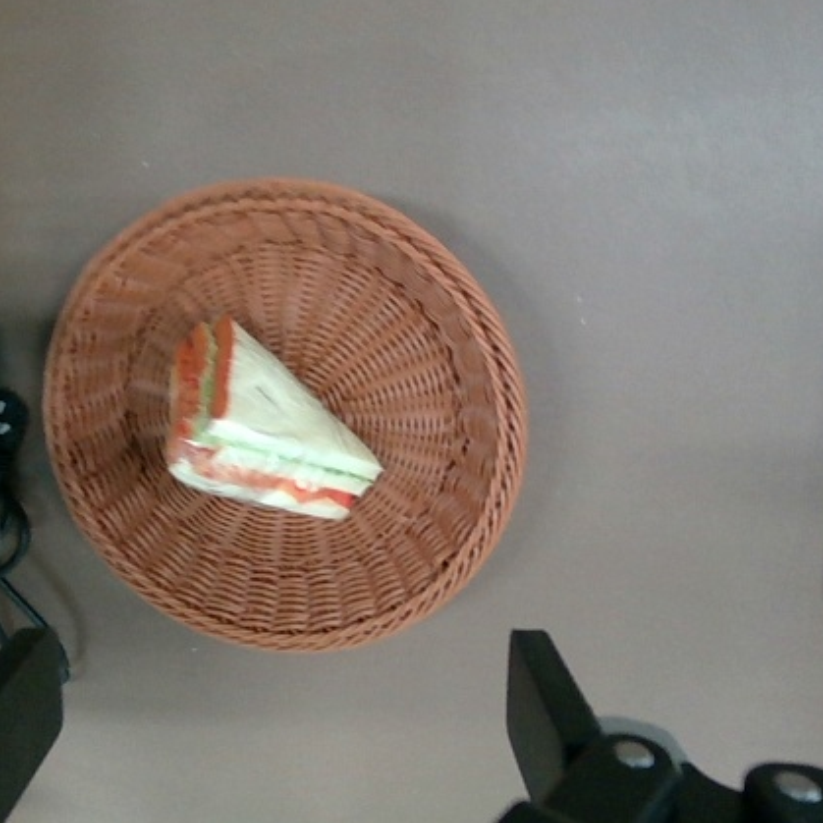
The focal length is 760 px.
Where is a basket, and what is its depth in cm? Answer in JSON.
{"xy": [370, 311], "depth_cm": 48.2}
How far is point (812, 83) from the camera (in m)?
0.435
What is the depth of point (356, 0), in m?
0.448
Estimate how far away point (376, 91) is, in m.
0.460
